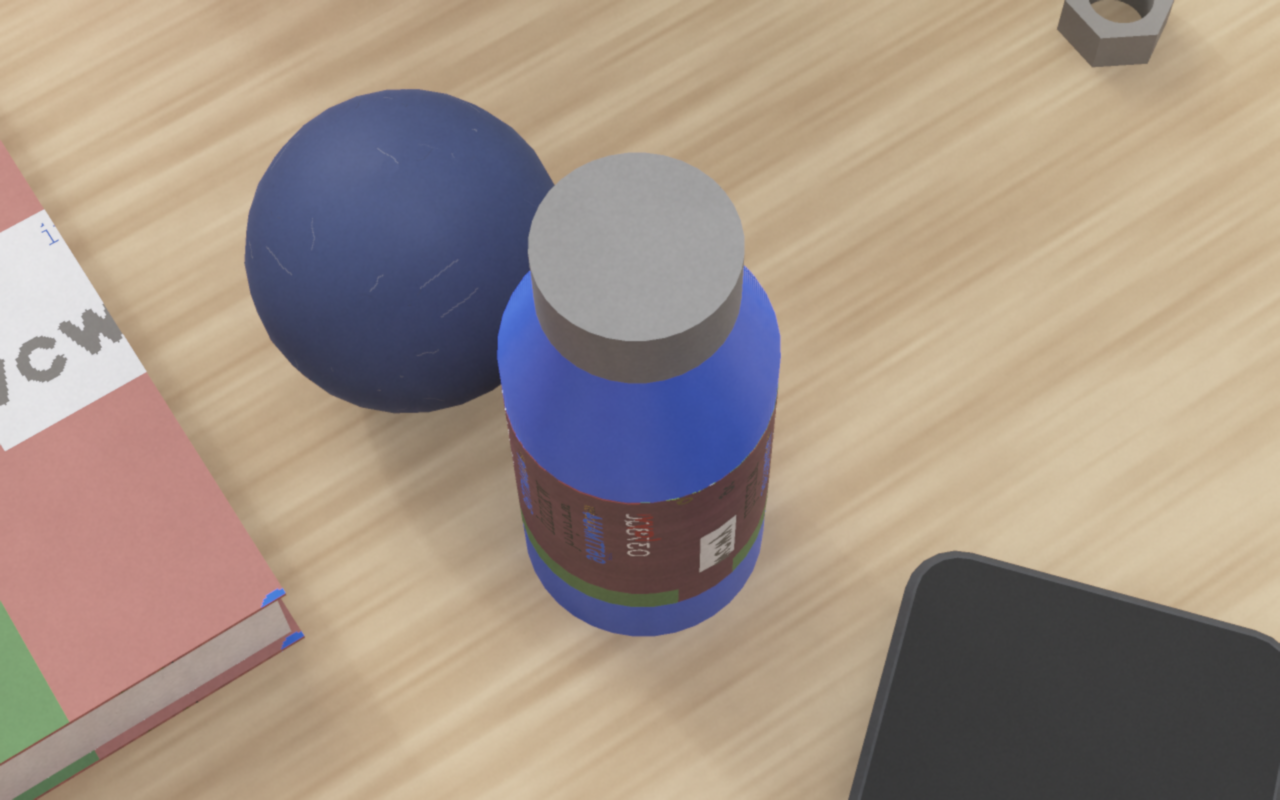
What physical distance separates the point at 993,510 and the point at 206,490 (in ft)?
0.455

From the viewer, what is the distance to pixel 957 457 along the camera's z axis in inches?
15.77

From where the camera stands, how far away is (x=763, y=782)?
375mm

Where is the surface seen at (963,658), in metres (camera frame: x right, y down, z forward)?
(0.055, 0.044, 0.375)

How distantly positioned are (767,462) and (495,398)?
0.071 meters

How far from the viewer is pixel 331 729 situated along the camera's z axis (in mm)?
380

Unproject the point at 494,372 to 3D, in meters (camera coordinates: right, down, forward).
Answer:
(-0.025, -0.005, 0.378)

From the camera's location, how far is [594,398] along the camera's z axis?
315 mm

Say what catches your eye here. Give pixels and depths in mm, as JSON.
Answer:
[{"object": "bottle", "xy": [640, 396], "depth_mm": 313}]

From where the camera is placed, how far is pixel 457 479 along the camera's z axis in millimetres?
400

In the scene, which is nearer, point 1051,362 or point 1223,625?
point 1223,625

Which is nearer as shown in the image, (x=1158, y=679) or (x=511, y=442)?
(x=511, y=442)

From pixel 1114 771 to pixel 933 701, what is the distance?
0.104 feet

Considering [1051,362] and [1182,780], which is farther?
[1051,362]

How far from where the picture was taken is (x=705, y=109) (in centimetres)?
43.4

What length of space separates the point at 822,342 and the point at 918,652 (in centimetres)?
6.6

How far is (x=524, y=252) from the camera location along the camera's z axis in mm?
369

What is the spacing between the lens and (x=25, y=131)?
0.433 meters
